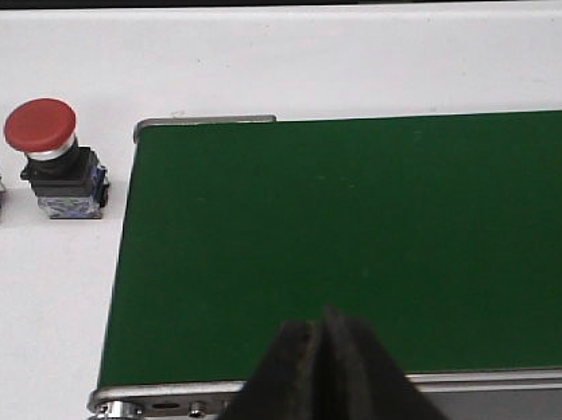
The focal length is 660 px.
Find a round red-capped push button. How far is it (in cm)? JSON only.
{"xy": [39, 125], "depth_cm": 36.3}
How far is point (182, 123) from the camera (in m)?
0.370
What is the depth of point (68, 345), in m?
0.368
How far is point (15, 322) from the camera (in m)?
0.376
